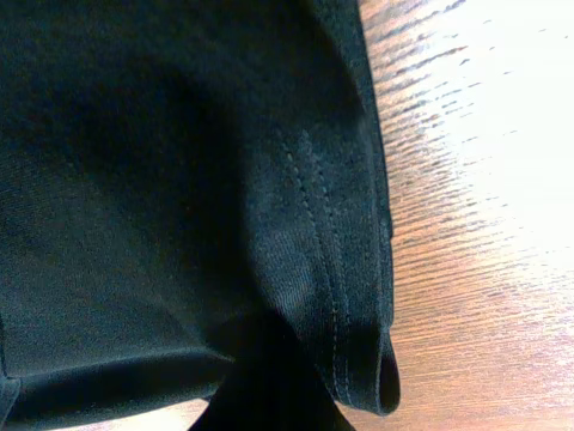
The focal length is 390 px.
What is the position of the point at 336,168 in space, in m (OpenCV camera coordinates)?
(0.008, -0.008, 0.064)

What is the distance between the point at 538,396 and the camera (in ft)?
0.468

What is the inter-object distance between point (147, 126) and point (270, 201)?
0.98 inches

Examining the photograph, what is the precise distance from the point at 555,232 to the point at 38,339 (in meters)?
0.126

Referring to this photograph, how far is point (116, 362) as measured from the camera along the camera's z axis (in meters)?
0.116

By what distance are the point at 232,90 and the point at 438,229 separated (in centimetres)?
4.5

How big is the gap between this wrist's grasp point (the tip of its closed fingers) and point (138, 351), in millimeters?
42

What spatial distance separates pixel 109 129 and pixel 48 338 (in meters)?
0.072

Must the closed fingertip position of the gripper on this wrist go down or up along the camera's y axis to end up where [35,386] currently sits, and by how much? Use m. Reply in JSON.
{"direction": "down", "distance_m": 0.022}

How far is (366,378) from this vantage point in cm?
10.4

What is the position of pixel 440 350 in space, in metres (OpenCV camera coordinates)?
(0.044, 0.039, 0.114)

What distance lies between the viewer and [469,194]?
0.220 feet

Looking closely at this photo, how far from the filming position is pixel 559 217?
7.1 cm

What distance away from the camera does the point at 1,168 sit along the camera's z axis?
67 millimetres

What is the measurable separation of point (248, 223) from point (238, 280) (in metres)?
0.017

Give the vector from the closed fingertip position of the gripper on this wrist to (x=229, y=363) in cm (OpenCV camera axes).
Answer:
(-1.3, 0.9, 2.0)

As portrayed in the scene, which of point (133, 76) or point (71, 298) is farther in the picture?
point (71, 298)

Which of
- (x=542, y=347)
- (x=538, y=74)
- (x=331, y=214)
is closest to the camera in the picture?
(x=538, y=74)

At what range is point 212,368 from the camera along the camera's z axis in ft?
0.381

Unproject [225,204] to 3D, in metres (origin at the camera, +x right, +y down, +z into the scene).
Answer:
(-0.012, -0.002, 0.073)

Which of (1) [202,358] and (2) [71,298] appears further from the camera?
(1) [202,358]

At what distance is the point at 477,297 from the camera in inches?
3.62

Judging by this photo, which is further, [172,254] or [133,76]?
[172,254]

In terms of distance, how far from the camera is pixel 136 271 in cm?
8.4

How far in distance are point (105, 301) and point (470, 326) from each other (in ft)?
0.304

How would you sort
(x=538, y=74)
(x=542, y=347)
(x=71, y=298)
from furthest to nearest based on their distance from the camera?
1. (x=542, y=347)
2. (x=71, y=298)
3. (x=538, y=74)

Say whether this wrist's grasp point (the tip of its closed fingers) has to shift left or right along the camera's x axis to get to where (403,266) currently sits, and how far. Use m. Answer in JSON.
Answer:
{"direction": "right", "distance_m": 0.029}
